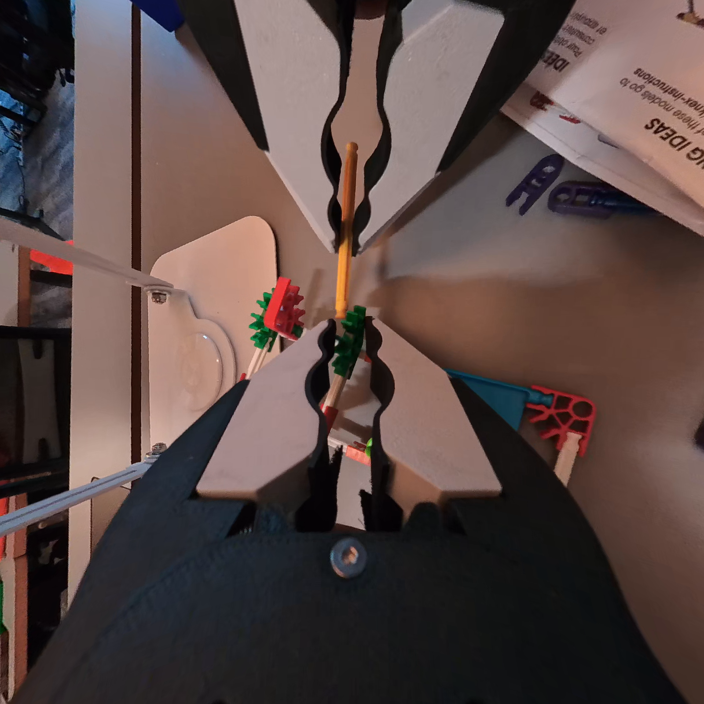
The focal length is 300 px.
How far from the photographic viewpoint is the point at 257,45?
0.247 feet

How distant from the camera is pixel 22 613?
1.05 metres

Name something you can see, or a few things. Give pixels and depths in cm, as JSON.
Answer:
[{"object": "pale table", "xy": [533, 304], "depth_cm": 13.3}, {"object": "green gear-like connector", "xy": [348, 343], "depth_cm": 14.1}]

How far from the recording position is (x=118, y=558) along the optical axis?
52mm

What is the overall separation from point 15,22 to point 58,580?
2.59 meters

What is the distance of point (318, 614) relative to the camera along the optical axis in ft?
0.14

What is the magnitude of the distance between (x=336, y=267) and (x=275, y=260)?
51 millimetres

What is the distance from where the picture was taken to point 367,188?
0.11 metres

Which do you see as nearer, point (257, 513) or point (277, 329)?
point (257, 513)

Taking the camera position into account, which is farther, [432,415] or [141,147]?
[141,147]

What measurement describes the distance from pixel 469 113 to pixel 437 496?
10.5cm

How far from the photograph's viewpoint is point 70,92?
2.60m

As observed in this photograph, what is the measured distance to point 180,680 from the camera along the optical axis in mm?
38

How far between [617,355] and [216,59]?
0.17 metres

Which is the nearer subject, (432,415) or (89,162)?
(432,415)

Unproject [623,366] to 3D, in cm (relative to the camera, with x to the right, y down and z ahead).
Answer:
(10.8, 0.6, 11.7)

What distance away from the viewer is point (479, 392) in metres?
0.14

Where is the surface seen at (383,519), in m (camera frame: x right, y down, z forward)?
(0.017, 0.090, 0.158)
